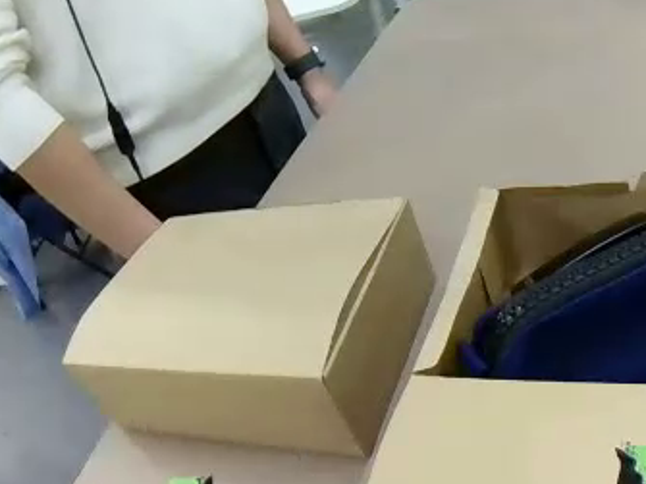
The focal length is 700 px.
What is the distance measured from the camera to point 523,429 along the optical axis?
0.34 m

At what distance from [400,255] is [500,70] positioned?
45.3cm

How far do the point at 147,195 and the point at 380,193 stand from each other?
305 mm

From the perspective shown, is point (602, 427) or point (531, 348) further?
point (531, 348)

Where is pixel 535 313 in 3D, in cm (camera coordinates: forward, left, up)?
(40.4, -12.7, -4.2)

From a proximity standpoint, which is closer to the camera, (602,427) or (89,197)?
(602,427)

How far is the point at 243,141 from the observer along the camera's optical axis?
35.00 inches

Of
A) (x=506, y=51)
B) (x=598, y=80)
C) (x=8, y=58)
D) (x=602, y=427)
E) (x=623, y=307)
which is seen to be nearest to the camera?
(x=602, y=427)

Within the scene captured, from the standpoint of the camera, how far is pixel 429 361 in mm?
408

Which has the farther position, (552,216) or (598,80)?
(598,80)

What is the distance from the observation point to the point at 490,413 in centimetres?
35.2

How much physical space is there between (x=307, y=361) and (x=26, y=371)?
1.90 metres

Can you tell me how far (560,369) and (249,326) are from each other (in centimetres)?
20.4

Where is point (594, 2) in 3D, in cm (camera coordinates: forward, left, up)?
(99.2, -41.5, 38.0)

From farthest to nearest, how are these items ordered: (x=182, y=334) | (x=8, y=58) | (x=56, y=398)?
(x=56, y=398) > (x=8, y=58) > (x=182, y=334)

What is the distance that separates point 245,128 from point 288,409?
524mm

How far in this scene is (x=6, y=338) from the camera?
2.23m

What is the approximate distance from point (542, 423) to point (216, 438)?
261mm

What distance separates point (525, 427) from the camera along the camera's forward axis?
1.110 feet

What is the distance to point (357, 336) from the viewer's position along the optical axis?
460 mm

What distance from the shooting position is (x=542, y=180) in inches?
25.53

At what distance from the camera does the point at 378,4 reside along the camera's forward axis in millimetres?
1555

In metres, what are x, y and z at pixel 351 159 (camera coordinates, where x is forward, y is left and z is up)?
(0.791, -0.032, 0.095)
